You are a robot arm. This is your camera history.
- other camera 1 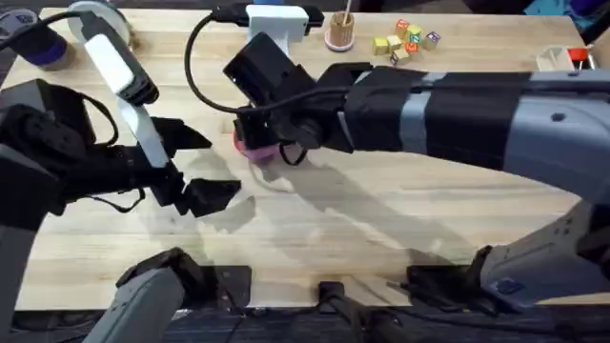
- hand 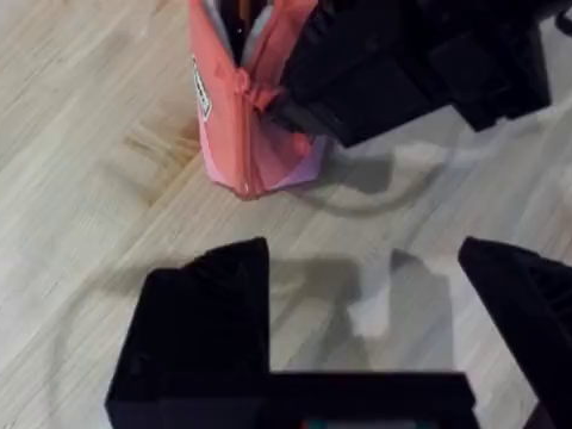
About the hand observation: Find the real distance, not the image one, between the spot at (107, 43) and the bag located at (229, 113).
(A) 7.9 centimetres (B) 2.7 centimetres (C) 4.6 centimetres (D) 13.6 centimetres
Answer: (D)
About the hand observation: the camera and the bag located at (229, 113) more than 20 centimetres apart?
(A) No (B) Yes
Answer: (B)
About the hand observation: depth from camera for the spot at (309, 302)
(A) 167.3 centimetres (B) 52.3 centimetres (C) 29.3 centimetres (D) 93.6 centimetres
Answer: (C)
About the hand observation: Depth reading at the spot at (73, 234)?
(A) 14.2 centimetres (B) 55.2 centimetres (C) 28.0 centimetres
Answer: (C)
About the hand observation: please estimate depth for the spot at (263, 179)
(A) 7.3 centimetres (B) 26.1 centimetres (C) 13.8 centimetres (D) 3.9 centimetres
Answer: (B)
